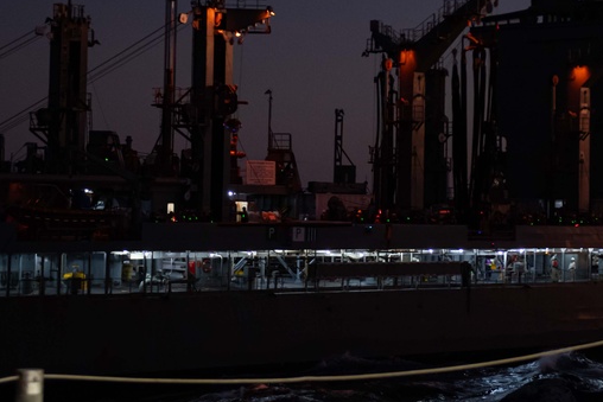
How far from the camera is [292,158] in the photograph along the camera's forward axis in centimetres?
4456

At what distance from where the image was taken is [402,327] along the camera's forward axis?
99.6ft

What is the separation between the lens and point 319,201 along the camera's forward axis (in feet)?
154

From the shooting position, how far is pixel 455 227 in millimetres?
33832

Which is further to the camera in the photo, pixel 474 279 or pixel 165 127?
pixel 165 127

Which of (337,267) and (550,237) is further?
(550,237)

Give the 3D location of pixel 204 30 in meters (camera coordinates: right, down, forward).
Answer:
(-3.13, -5.55, 36.12)

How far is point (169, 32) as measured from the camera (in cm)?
4288

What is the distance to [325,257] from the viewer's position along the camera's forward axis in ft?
105

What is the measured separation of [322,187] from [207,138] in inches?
638

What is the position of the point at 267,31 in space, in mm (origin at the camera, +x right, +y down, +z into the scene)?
(-1131, -5665, 37051)

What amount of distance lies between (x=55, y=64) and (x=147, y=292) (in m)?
16.6

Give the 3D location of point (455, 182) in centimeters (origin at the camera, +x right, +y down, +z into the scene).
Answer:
(658, -81, 4739)

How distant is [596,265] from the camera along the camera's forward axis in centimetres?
3664

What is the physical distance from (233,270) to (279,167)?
13870 millimetres

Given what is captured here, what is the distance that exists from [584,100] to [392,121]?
27.0 ft

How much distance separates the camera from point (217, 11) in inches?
1403

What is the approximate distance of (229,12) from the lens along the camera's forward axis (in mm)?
35789

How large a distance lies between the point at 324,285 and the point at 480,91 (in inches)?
712

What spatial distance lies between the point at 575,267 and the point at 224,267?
1263cm

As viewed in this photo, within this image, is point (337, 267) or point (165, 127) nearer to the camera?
point (337, 267)
